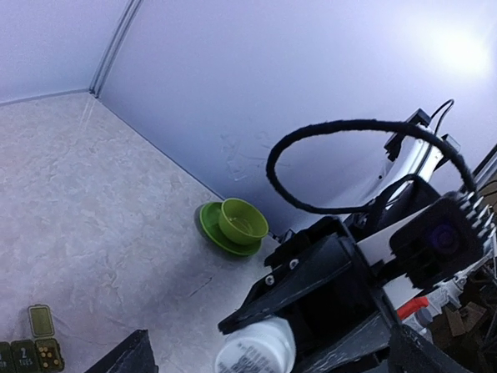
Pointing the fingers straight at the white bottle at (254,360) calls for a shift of 0.006 m to the left and 0.002 m down.
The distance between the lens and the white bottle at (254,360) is 0.090 m.
